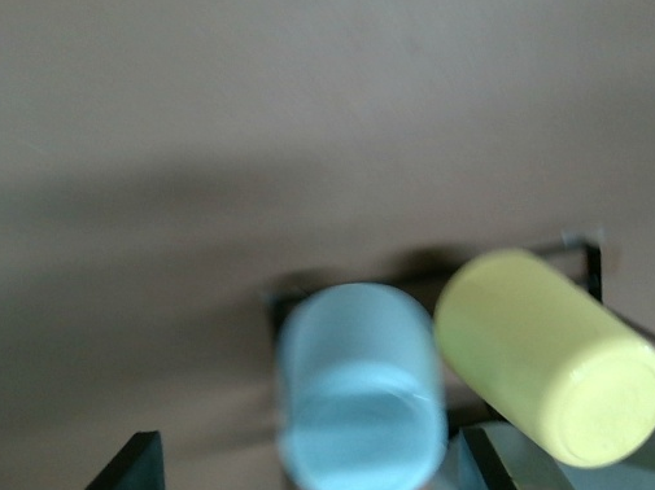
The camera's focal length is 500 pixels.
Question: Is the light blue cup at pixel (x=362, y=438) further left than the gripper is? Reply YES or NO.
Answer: NO

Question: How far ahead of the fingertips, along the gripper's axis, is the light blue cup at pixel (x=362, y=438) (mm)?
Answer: About 13mm

